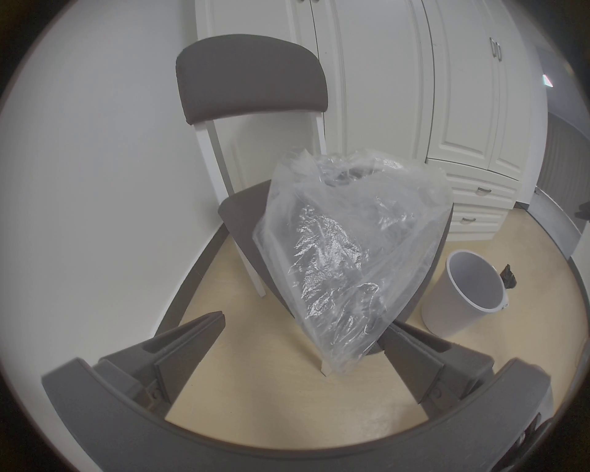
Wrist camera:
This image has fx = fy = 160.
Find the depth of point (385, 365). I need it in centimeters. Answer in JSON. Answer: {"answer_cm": 36.1}
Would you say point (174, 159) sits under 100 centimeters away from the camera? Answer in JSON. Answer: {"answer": true}
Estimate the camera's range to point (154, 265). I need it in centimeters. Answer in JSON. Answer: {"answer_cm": 46.2}
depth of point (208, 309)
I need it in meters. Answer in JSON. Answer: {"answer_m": 0.587}
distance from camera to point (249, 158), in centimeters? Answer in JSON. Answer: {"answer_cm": 56.0}
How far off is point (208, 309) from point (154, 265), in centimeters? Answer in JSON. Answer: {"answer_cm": 28.2}
